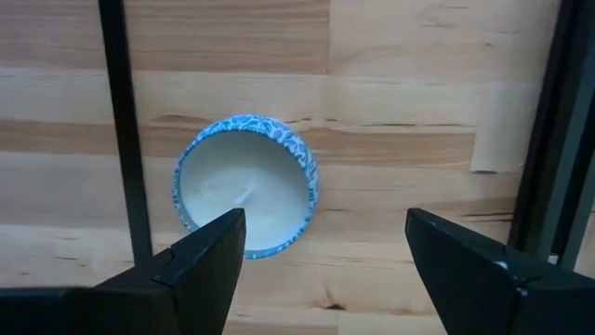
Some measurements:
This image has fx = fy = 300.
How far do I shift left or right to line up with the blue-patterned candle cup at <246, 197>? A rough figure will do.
4 cm to the left.
